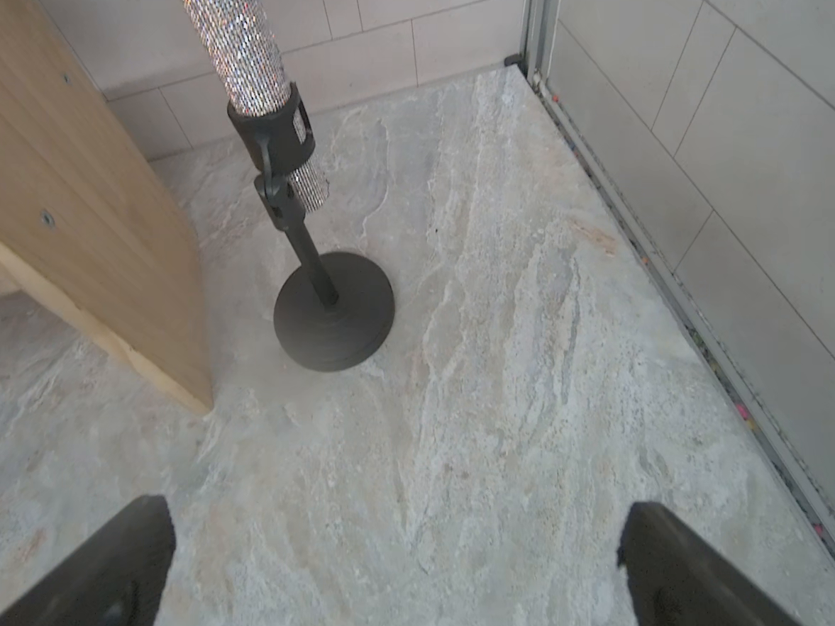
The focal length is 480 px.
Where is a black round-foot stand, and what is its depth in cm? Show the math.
Location: (327, 339)
Endpoints: (278, 340), (389, 284)
Size in pixels = √((389 - 278)² + (340 - 284)²) = 124 px
Physical size ≈ 11.0 cm
Depth = focal length · physical size / size in pixels = 480 · 11.0 / 124 = 42.6 cm
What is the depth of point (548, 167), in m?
0.512
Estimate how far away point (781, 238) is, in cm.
33.4
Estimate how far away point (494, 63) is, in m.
0.623
